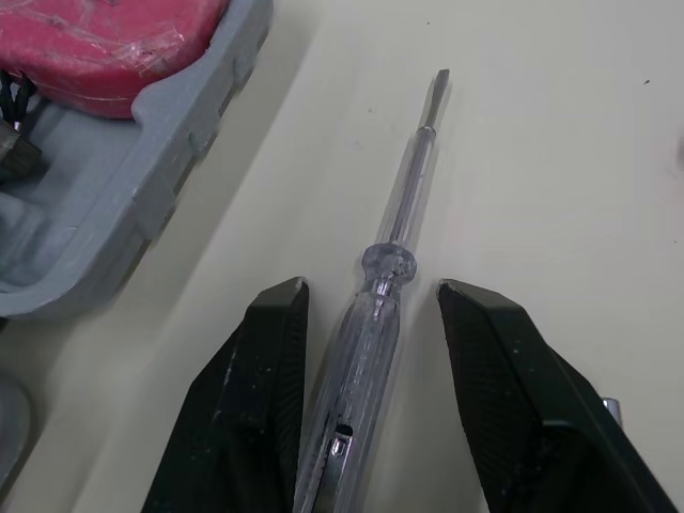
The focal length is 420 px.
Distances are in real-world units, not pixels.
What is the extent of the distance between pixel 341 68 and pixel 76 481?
0.12m

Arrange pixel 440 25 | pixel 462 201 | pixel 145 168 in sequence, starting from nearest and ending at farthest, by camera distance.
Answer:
pixel 145 168 < pixel 462 201 < pixel 440 25

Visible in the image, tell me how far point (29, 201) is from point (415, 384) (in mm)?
103

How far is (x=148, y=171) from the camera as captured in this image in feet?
0.30

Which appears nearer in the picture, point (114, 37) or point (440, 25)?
point (114, 37)

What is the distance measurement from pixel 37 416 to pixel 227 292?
0.05 m

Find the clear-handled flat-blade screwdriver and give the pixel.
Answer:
(391, 259)

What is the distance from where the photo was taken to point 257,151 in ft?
0.38

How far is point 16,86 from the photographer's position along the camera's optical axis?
113 millimetres

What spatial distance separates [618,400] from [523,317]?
48 millimetres

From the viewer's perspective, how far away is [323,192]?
0.373ft

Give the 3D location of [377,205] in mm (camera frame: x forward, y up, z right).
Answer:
(113, 15, 9)

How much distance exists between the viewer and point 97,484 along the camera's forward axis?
8.6cm

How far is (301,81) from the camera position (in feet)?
0.41

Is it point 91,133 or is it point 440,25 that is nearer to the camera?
point 91,133

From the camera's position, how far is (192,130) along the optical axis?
103 mm

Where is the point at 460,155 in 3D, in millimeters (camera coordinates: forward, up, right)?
(120, 30, 33)

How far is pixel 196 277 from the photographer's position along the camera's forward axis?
0.336 feet
